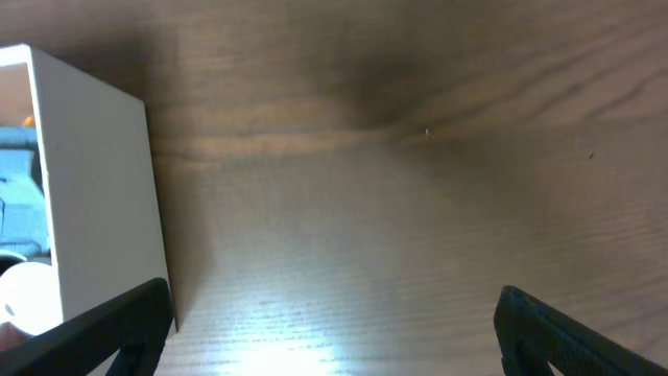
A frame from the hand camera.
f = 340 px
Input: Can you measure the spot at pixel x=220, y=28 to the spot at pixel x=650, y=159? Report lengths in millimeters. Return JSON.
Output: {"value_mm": 348}
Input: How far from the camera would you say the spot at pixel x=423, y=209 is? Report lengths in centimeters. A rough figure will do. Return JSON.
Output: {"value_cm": 26}
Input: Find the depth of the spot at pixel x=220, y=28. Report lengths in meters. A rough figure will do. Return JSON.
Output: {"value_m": 0.27}
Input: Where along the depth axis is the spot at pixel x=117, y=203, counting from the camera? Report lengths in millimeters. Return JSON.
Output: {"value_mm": 215}
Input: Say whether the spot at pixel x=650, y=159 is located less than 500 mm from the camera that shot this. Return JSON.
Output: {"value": true}
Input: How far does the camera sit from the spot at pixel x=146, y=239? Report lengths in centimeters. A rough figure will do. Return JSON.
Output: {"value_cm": 24}
